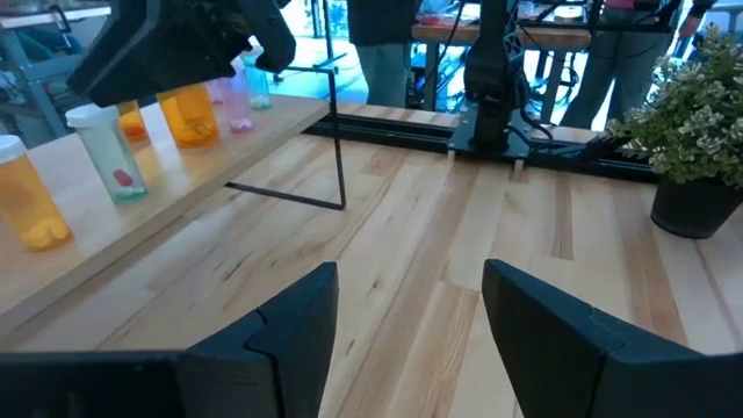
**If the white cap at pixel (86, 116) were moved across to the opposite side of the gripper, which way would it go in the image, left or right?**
right

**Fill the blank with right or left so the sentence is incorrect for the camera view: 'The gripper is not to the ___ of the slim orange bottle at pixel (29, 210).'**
right

